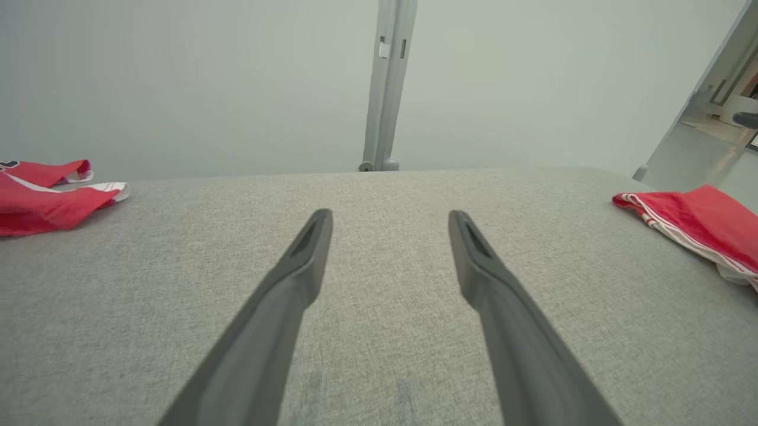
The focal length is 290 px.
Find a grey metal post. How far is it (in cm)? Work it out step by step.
Position in the image: (388, 83)
Opposite edges: (370, 83), (403, 87)
Apparent span = sqrt((403 - 370)^2 + (87 - 83)^2) = 33 px
True span: about 7.3 cm
Distance = focal length * true span / apparent span = 290 * 7.3 / 33 = 64.2 cm
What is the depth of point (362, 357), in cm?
16.4
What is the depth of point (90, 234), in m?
0.215
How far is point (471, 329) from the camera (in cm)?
18.8
